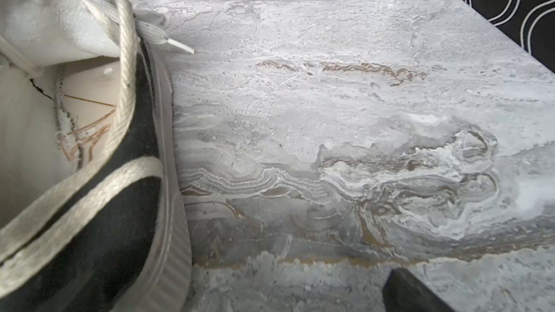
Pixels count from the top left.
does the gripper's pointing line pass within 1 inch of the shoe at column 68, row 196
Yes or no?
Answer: no
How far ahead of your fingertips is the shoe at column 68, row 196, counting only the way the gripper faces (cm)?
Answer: Looks like 1.8 centimeters.
